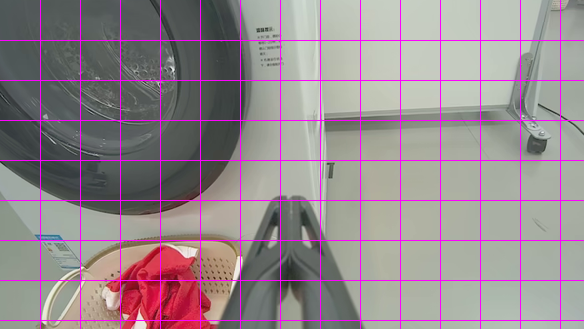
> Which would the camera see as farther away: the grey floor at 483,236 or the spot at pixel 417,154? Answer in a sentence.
The more distant is the spot at pixel 417,154.
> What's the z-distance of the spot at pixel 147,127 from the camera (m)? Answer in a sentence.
The spot at pixel 147,127 sits about 0.488 m away.
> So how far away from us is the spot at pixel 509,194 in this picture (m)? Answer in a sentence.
It's about 0.801 m away.
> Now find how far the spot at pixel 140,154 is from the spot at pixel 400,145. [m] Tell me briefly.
Just about 0.826 m.
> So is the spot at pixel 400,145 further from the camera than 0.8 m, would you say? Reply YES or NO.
YES
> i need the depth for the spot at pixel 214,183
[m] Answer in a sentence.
It's roughly 0.518 m from the lens.
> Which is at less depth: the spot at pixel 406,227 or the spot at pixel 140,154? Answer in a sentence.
The spot at pixel 140,154 is closer to the camera.
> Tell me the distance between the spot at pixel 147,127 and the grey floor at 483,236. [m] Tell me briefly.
Around 0.692 m, point to point.
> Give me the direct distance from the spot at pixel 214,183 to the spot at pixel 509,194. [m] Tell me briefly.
About 0.715 m apart.
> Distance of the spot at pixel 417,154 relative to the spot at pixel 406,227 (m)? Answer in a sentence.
The distance is about 0.342 m.
